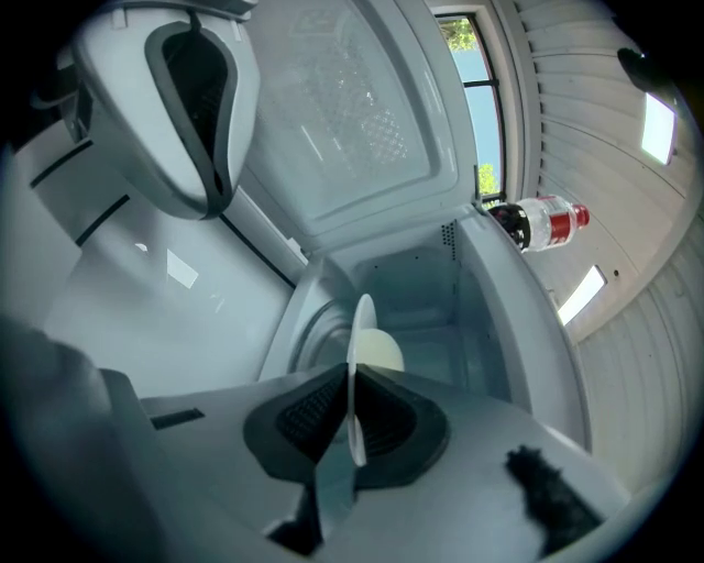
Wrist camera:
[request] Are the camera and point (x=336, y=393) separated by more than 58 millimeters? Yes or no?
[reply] yes
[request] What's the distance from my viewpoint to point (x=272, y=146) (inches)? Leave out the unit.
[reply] 5.2
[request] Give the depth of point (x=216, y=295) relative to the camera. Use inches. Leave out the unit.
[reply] 5.1
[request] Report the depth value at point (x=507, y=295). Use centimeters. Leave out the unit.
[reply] 8.7
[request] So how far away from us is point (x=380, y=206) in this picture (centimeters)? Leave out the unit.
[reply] 17.2
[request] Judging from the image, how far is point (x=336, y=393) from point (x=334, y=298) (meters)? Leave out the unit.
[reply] 0.147
